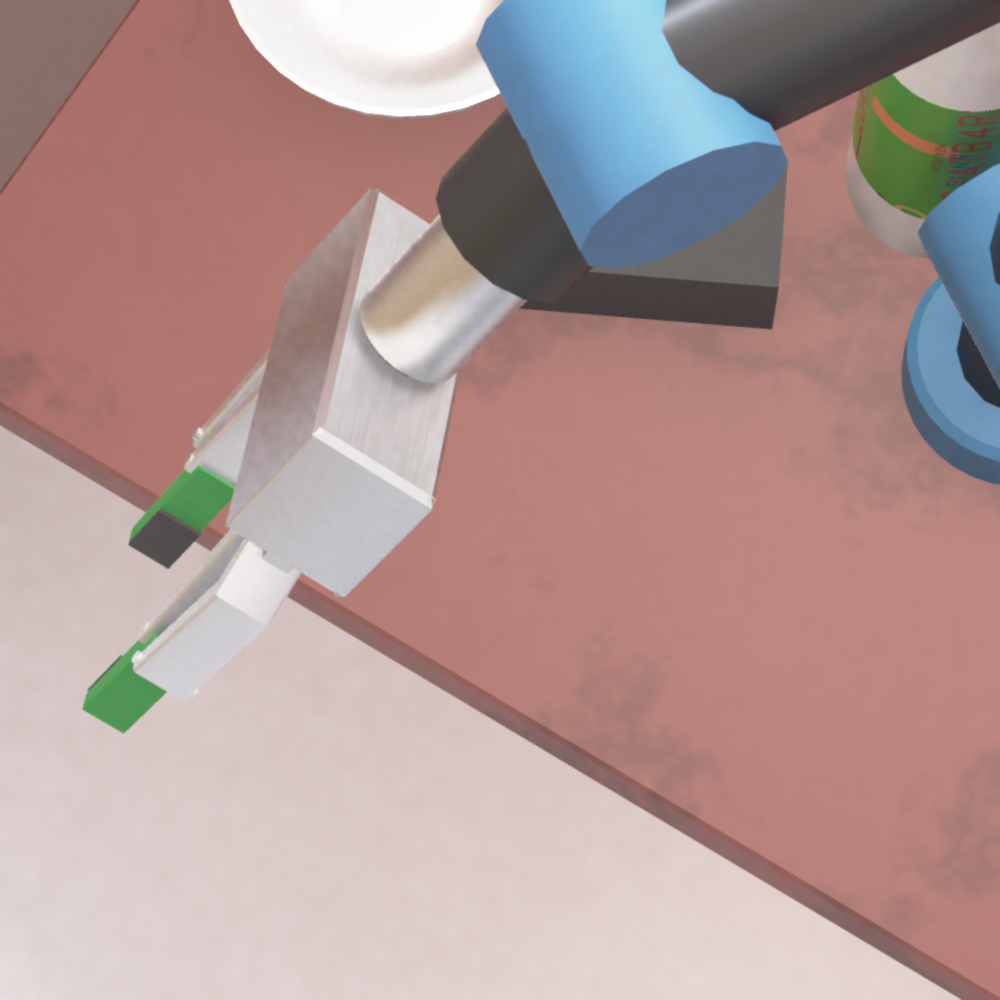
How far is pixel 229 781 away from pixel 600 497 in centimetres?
80.3

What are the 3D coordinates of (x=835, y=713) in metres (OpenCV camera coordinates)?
(0.136, 0.087, 1.726)

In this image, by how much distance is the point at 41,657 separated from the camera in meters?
2.54

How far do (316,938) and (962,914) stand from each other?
2.767 feet

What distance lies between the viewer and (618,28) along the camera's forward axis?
4.414 feet

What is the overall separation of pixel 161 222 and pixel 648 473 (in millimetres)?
234

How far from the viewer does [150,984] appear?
2475 mm

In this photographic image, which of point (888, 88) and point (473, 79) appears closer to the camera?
point (888, 88)

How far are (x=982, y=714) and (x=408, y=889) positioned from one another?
32.28 inches

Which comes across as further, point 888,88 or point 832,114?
point 832,114

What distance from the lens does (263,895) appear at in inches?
98.13

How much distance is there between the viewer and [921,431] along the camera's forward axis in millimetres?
1757

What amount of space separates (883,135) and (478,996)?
2.939 ft

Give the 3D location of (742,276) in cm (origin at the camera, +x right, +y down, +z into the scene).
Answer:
(9.9, -9.1, 173.8)

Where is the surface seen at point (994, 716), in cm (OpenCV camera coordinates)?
(20.1, 8.8, 172.5)

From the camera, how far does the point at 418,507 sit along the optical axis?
4.626 ft

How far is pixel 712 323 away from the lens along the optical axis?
1.78 metres

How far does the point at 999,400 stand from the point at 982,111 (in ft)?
0.44

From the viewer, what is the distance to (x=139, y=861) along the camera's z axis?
249.9cm

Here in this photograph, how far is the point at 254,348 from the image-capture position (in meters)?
1.78
